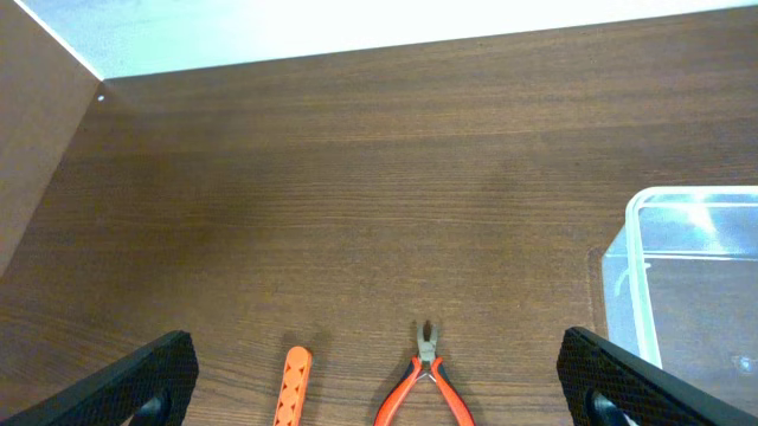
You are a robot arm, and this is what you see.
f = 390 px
[request] Where, left or right, would the container seen at (680,259) be in a top-bottom flipped copy of the picture?
[reply] Right
[request] If you faced the camera, which of your ears, right or left, would be nearer to the container seen at (680,259)?
[reply] Left
